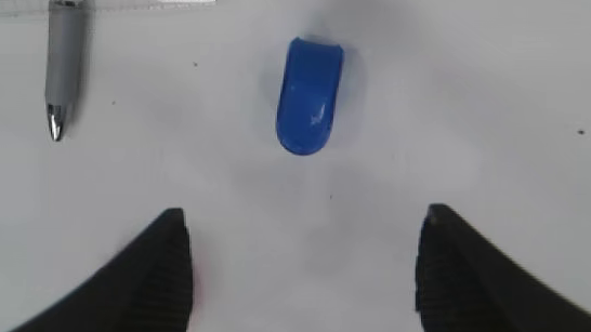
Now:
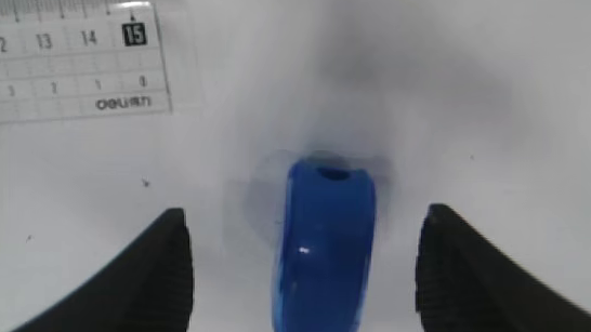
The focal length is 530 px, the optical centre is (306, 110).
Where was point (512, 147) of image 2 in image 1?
[437, 39]
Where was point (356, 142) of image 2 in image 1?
[334, 33]
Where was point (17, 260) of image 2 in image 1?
[105, 112]
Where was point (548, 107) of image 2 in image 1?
[460, 11]
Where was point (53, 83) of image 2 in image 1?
out of view
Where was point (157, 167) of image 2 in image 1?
[203, 47]
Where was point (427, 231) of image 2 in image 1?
on the gripper
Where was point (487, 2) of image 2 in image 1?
out of view
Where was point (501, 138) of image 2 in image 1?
[430, 32]
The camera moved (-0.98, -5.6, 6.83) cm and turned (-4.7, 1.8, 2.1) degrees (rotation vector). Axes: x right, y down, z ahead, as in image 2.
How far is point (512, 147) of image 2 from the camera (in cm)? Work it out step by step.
Match in image 1: (437, 39)
Lens distortion: small
With the camera's turn undone = (437, 39) rotated by (4.7, -1.8, -2.1) degrees = (418, -10)
Shift in y = -10 − 147 = -157 px
Pixels from centre = -10 − 110 = -120 px
Depth = (focal length × move down − pixels from centre × move ahead) ÷ shift = (530 × (-5.6) − (-120) × 6.83) ÷ (-157) = (-2968 − (-819.6)) ÷ (-157) = -2148.4 ÷ (-157) = 13.7 cm
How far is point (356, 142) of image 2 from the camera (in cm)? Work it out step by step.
Match in image 1: (334, 33)
Lens distortion: small
With the camera's turn undone = (334, 33) rotated by (4.7, -1.8, -2.1) degrees = (314, -13)
Shift in y = -13 − 142 = -155 px
Pixels from centre = -13 − 110 = -123 px
Depth = (focal length × move down − pixels from centre × move ahead) ÷ shift = (530 × (-5.6) − (-123) × 6.83) ÷ (-155) = (-2968 − (-840.09)) ÷ (-155) = -2127.91 ÷ (-155) = 13.7 cm
